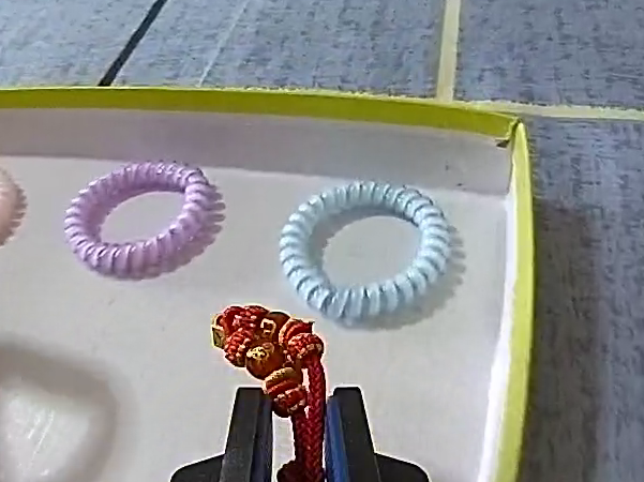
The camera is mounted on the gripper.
1. To keep the purple coil seen at 114,257 from colliding with the pale blue coil seen at 352,199, which sideways direction in the image should it not be moved, right or left?
right
2. If the purple coil seen at 114,257 were mistakenly moved to exactly where the pale blue coil seen at 352,199 is, would it shift to the left or right?
right
